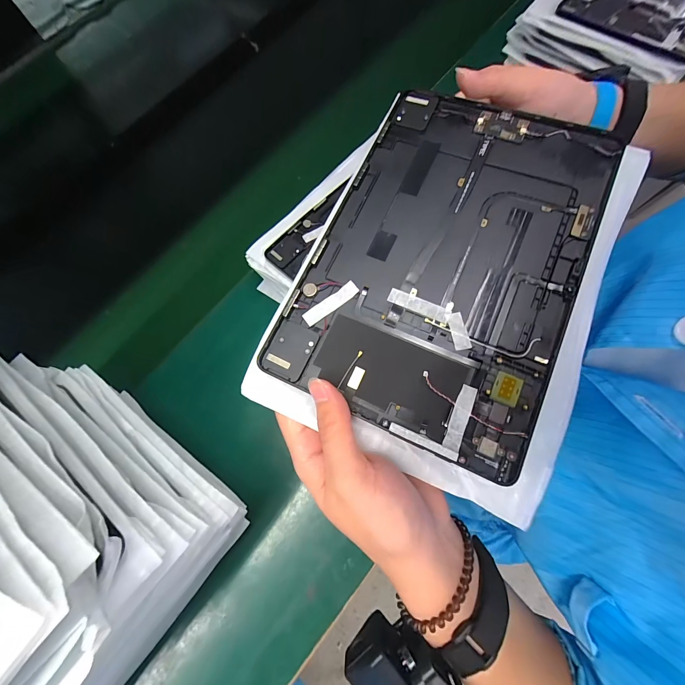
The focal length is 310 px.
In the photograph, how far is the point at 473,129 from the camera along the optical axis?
24.0 centimetres

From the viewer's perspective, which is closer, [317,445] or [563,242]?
[317,445]

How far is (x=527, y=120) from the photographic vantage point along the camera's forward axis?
0.233m

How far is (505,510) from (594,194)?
0.216 metres

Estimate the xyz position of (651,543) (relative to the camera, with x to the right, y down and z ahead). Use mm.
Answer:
(167, 109, 168)

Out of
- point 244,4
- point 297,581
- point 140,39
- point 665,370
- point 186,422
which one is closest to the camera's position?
point 665,370

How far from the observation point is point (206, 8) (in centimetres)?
86.0

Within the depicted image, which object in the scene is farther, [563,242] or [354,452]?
[563,242]

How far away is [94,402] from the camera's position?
25.7cm

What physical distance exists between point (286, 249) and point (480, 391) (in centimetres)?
25.5

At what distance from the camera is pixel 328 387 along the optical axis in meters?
0.178

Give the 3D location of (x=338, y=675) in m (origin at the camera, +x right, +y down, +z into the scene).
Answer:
(-0.010, 0.971, 0.903)

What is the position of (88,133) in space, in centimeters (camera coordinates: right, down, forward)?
(-63.4, -52.2, 77.3)

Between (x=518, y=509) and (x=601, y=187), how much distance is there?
221 millimetres

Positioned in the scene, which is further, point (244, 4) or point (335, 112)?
point (244, 4)

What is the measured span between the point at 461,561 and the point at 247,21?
133.5 centimetres

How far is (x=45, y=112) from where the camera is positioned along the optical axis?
0.675 metres

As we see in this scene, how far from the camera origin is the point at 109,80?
2.251ft

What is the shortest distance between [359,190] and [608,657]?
32.0cm

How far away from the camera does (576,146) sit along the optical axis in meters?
0.225

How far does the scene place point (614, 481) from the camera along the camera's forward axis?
0.610 ft

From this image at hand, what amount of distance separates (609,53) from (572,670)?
0.619m

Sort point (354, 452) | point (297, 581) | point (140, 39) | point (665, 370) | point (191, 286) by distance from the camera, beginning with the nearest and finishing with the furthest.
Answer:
point (354, 452)
point (665, 370)
point (297, 581)
point (191, 286)
point (140, 39)
